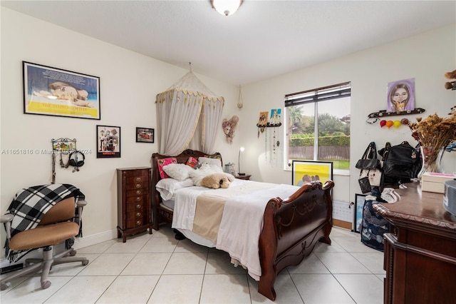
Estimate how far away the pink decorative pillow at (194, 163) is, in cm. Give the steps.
Opposite edges: (188, 158), (200, 165)
True span ≈ 28.2 cm
Span in pixels = √((200 - 188)² + (165 - 158)²) = 14 px
Focal length ≈ 180 px
Depth = focal length · true span / span in pixels = 180 · 28.2 / 14 = 362.6 cm
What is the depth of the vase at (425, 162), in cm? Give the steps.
Opposite edges: (420, 146), (420, 180)
True span ≈ 22.5 cm
Span in pixels = 180 - 146 = 34 px
Depth = focal length · true span / span in pixels = 180 · 22.5 / 34 = 119.1 cm
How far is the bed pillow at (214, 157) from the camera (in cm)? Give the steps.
Opposite edges: (205, 154), (222, 159)
True span ≈ 37.1 cm
Span in pixels = √((222 - 205)² + (159 - 154)²) = 18 px
Depth = focal length · true span / span in pixels = 180 · 37.1 / 18 = 371.0 cm
